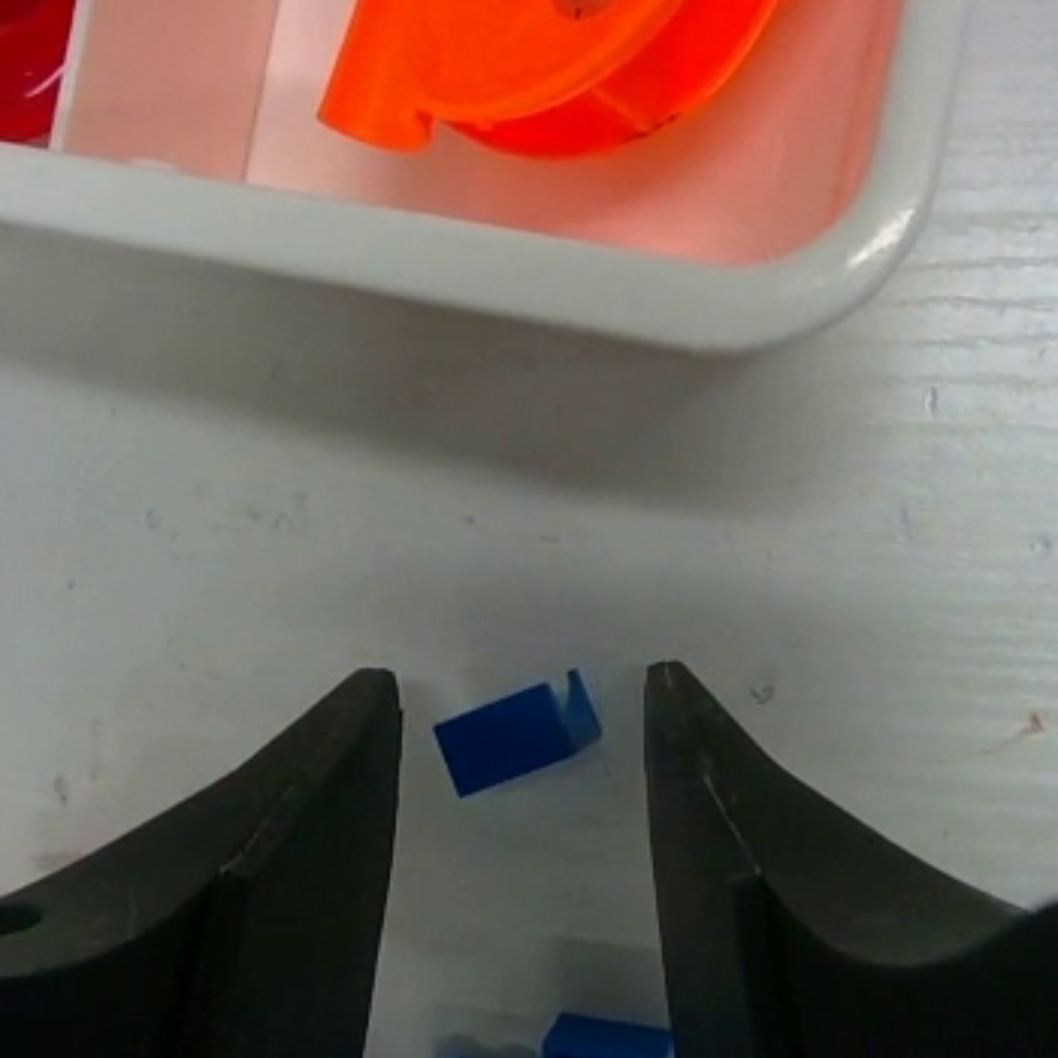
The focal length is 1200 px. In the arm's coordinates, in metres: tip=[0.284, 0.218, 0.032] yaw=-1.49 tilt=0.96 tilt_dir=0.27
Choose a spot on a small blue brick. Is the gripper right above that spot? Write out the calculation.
Small blue brick: pixel (518, 733)
Spot straight below the gripper: (520, 691)
Gap right in the picture ≈ 0.002 m
Gap up in the picture ≈ -0.005 m
Picture right, in the arm's axes = (cos(yaw), sin(yaw)) = (cos(-1.49), sin(-1.49)) = (0.081, -0.997)
Picture up, in the arm's axes = (-sin(yaw), cos(yaw)) = (0.997, 0.081)
Move = gap right × picture right + gap up × picture up = 0.002 × (0.081, -0.997) + (-0.005) × (0.997, 0.081) = (-0.005, -0.002) m
Goal = tip + move = (0.284, 0.218) + (-0.005, -0.002) = (0.279, 0.216) m
Distance to move = √((-0.005)² + (-0.002)²) = 0.005 m
Lined up (within 0.02 m)? 0.005 < 0.02, so yes
